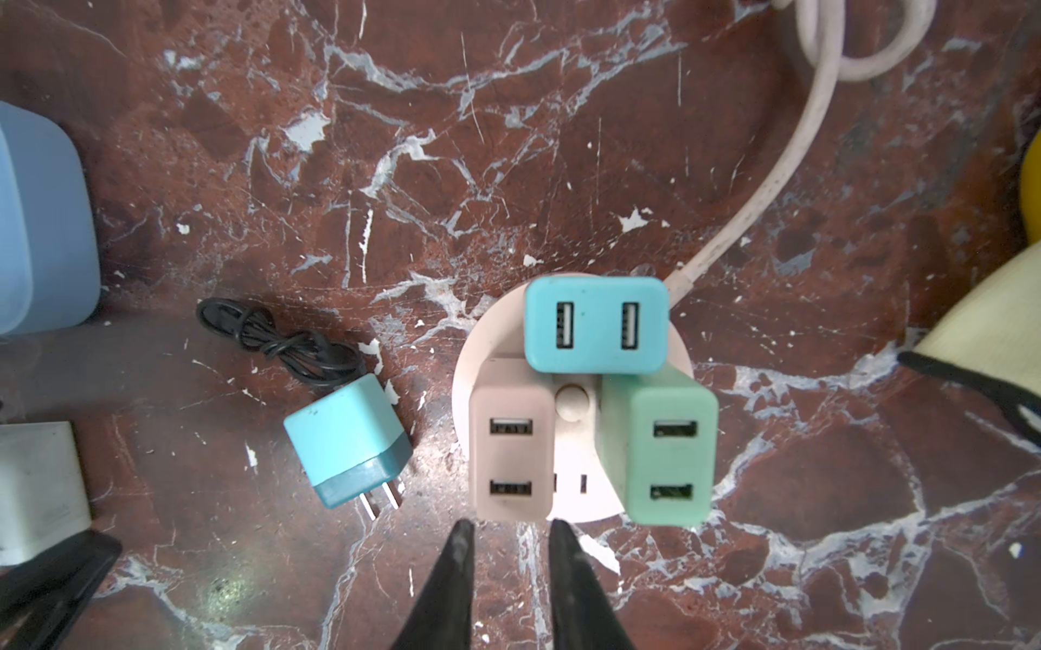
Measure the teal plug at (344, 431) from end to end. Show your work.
Actual size ≈ 4.4 cm
Endpoints: (326, 396), (374, 488)
Apparent size = sqrt((374 - 326)^2 + (488 - 396)^2) = 104 px
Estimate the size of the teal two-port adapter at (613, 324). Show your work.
Actual size ≈ 4.0 cm
Endpoints: (523, 323), (668, 326)
Apparent size = sqrt((668 - 523)^2 + (326 - 323)^2) = 145 px
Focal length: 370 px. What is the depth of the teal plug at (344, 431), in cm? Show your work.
Depth = focal length * actual size / apparent size = 370 * 4.4 / 104 = 15.7 cm
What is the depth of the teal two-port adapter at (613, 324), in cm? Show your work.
Depth = focal length * actual size / apparent size = 370 * 4.0 / 145 = 10.2 cm
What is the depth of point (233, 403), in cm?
19.2
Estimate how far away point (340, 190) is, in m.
0.175
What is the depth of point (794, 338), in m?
0.173
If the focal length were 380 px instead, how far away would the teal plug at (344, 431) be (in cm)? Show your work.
Depth = focal length * actual size / apparent size = 380 * 4.4 / 104 = 16.1 cm
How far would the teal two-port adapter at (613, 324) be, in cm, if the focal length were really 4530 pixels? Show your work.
Depth = focal length * actual size / apparent size = 4530 * 4.0 / 145 = 125.0 cm
